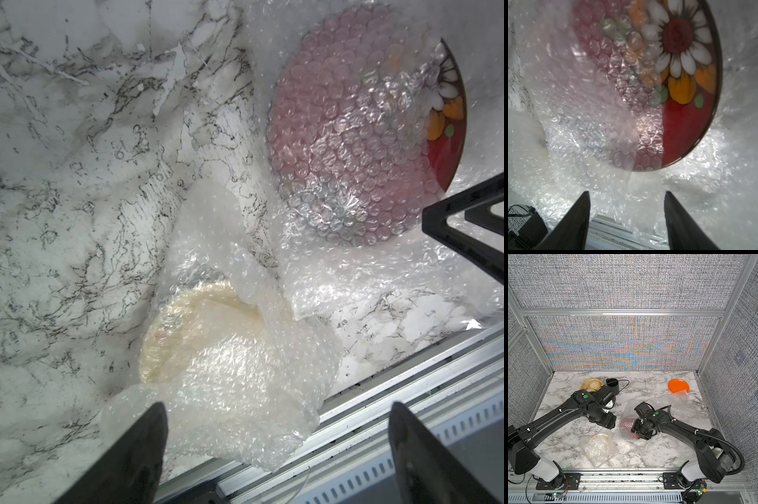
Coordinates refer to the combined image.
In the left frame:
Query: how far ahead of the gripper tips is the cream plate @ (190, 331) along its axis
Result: around 11.7 cm
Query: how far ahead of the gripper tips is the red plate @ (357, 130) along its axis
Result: around 16.4 cm
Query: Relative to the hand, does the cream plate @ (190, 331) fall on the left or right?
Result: left
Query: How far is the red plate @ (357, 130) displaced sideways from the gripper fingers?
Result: right 6.4 cm
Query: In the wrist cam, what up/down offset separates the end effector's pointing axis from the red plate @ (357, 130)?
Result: up 7.2 cm
